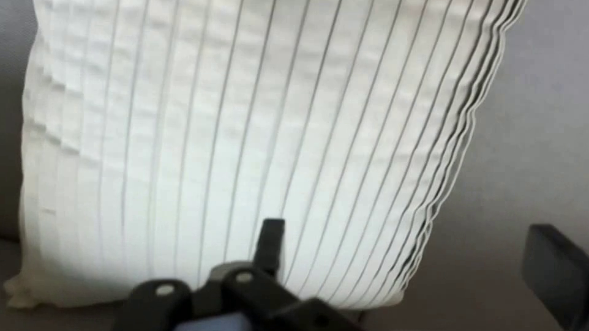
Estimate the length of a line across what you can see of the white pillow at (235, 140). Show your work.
Physical size ≈ 25.0 cm
Endpoints: (23, 139), (467, 142)
Size in the image = √((467 - 23)² + (142 - 139)²) = 444 px
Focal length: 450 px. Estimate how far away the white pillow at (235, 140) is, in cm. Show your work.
Distance = focal length · physical size / size in the image = 450 · 25.0 / 444 = 25.3 cm
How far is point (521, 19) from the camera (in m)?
0.355
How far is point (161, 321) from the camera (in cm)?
9.7
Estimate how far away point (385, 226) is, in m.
0.281
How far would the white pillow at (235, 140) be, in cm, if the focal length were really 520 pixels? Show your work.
Distance = focal length · physical size / size in the image = 520 · 25.0 / 444 = 29.3 cm
